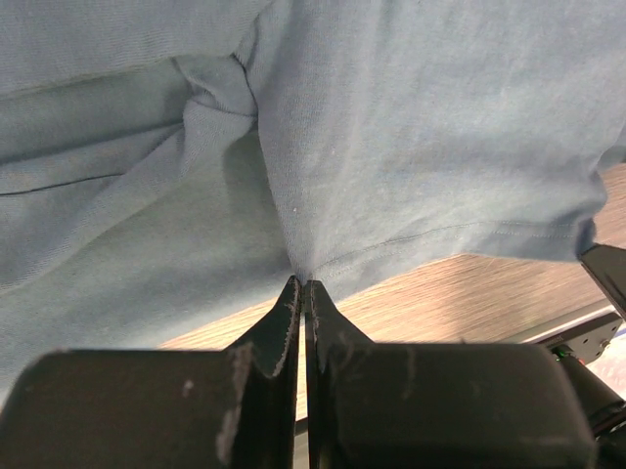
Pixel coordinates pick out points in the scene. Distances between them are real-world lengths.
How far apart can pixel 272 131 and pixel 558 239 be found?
189 millimetres

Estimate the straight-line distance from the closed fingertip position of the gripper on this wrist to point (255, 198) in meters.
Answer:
0.041

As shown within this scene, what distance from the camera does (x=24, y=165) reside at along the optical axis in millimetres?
120

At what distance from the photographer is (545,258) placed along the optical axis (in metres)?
0.230

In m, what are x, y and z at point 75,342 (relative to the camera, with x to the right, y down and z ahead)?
(-0.102, 0.045, 0.162)

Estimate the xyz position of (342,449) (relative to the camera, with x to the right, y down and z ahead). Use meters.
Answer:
(0.002, 0.017, 0.031)

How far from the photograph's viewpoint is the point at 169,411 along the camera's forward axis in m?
0.030

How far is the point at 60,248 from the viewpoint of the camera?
129 millimetres

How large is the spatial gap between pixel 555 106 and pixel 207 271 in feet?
0.596

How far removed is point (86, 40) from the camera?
0.360ft

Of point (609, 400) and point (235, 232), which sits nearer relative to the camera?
point (235, 232)

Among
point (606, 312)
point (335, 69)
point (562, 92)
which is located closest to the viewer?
point (335, 69)

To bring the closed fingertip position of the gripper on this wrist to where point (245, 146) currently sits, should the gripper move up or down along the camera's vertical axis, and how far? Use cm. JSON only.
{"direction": "up", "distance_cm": 5.2}

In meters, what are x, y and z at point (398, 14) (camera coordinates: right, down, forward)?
(0.030, -0.079, 0.134)

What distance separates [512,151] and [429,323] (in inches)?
5.20

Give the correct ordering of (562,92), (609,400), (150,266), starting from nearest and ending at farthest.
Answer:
(150,266) → (562,92) → (609,400)

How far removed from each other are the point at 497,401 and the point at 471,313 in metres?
0.275

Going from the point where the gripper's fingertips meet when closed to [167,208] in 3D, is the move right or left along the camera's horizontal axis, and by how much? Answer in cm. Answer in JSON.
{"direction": "left", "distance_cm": 5.3}

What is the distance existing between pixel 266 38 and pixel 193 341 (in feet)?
0.466

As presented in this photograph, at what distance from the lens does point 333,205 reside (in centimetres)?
16.0

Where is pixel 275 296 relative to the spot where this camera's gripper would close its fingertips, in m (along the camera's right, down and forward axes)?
(-0.016, 0.012, 0.042)

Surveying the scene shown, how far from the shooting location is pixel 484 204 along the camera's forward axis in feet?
0.655

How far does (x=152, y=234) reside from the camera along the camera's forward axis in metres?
0.150

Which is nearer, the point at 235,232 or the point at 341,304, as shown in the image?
the point at 235,232

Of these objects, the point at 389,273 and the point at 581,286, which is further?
the point at 581,286

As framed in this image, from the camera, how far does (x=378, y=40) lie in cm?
13.6

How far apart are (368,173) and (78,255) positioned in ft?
0.389
